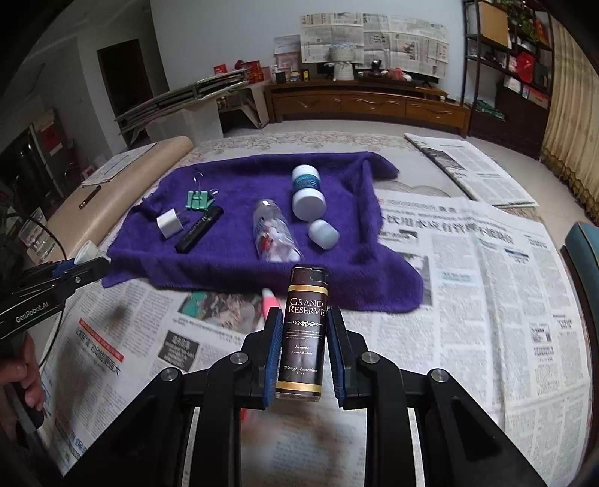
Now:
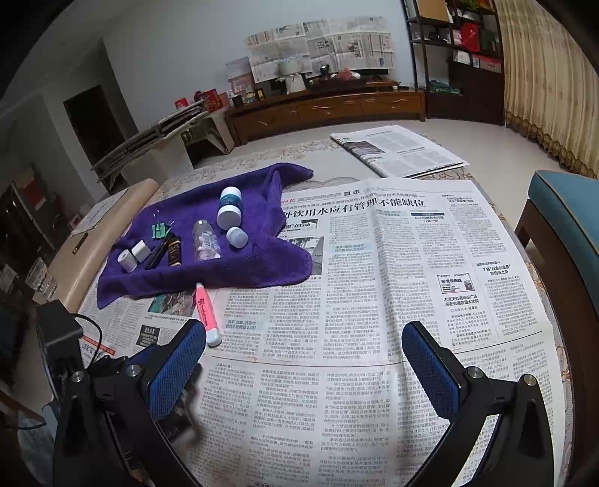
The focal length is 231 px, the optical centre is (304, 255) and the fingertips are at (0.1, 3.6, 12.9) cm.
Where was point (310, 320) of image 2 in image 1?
[423, 362]
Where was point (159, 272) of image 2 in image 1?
[206, 262]
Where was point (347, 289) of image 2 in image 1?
[460, 328]
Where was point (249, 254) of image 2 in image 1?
[360, 267]
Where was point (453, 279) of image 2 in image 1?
[539, 329]
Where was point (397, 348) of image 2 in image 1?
[501, 397]
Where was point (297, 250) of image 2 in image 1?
[411, 269]
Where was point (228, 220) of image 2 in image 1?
[312, 209]
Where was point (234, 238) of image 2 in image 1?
[323, 236]
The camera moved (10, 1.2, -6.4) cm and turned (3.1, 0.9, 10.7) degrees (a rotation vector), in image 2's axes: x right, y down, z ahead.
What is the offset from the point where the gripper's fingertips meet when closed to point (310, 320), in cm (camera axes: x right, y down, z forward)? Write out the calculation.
In image 1: (423, 362)
Lens distortion: too large to triangulate
Depth by eye ≈ 21.1 cm
Right of the camera = (x - centre x) × depth / focal length = (310 - 304) × 21.1 / 231 = 0.5 cm
Down from the camera = (y - centre y) × depth / focal length = (320 - 255) × 21.1 / 231 = 5.9 cm
From the fingertips = (right, down, depth) - fingertips = (0.5, 5.9, 21.1) - (0.1, 3.6, 12.9) = (0.4, 2.3, 8.2) cm
Between the fingers? no
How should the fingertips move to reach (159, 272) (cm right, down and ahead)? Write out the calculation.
In image 1: (206, 262)
Lens distortion: too large to triangulate
Depth by eye ≈ 25.5 cm
Right of the camera ≈ -18.6 cm
Down from the camera ≈ 2.1 cm
From the fingertips = (right, down, depth) - fingertips = (-18.6, 2.1, 25.5) - (0.1, 3.6, 12.9) = (-18.7, -1.5, 12.6) cm
Between the fingers? no
